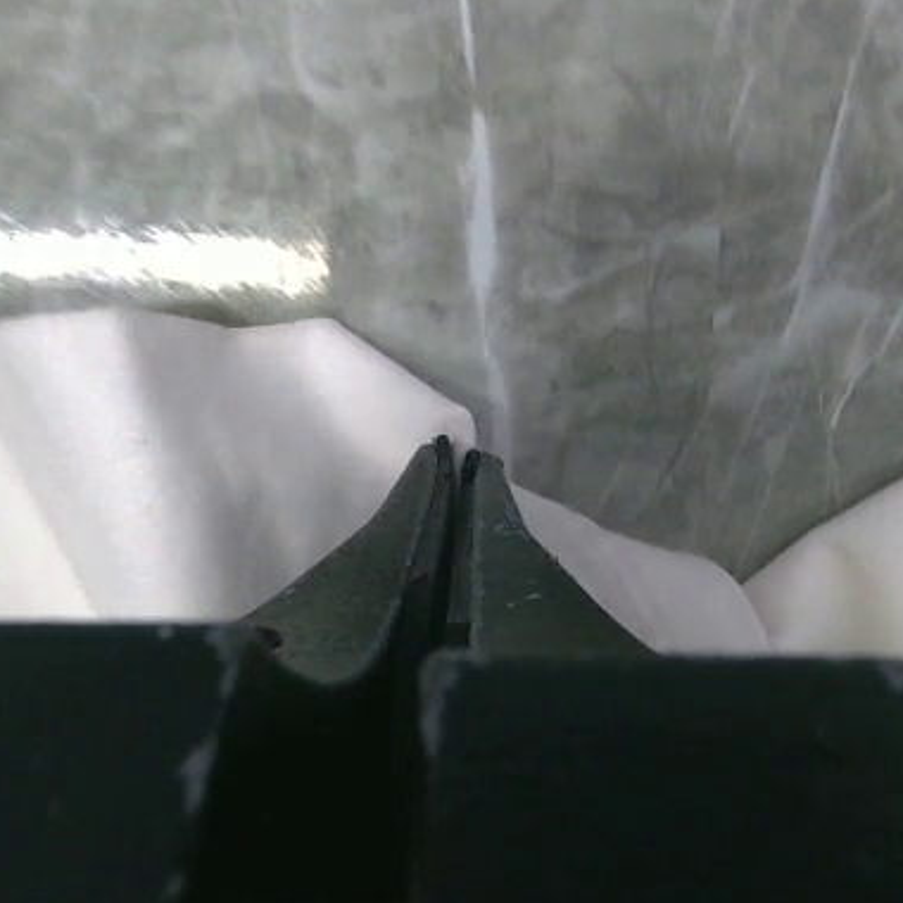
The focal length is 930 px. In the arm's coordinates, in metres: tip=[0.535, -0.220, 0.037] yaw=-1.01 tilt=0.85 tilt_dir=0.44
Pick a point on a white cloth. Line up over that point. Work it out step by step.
White cloth: at (79, 464)
Spot straight below the gripper: (455, 458)
Gap right in the image ≈ -0.062 m
Gap up in the image ≈ 0.000 m
Image right, in the arm's axes = (cos(yaw), sin(yaw)) = (cos(-1.01), sin(-1.01)) = (0.532, -0.847)
Image up, in the arm's axes = (-sin(yaw), cos(yaw)) = (0.847, 0.532)
Move = gap right * image right + gap up * image up = -0.062 * (0.532, -0.847) + 0.000 * (0.847, 0.532) = (-0.033, 0.053) m
Goal = tip + move = (0.535, -0.220) + (-0.033, 0.053) = (0.502, -0.167) m
Length of the move = sqrt((-0.033)^2 + 0.053^2) = 0.062 m
Lined up to begin with (within 0.02 m)? 0.062 >= 0.02, so no
